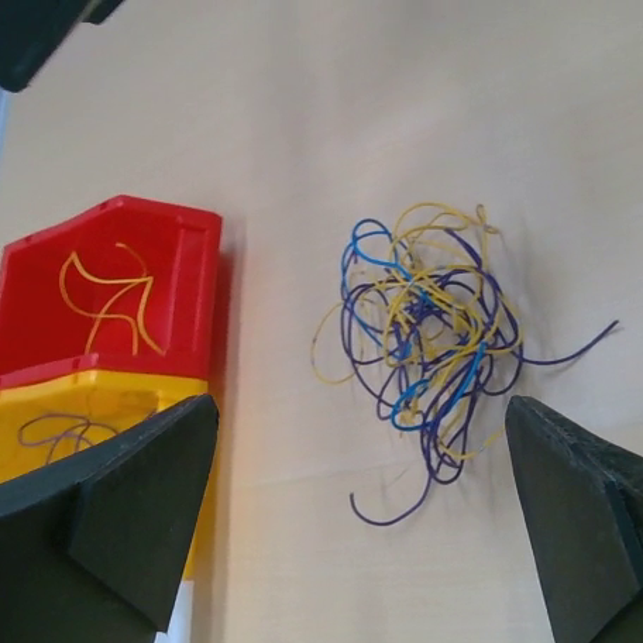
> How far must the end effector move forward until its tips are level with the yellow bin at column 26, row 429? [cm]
12.4 cm
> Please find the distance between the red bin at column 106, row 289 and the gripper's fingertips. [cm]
38.9 cm
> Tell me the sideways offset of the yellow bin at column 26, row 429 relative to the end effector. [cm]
25.4 cm left
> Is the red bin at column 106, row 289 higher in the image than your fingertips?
yes
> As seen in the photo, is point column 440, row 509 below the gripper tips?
yes
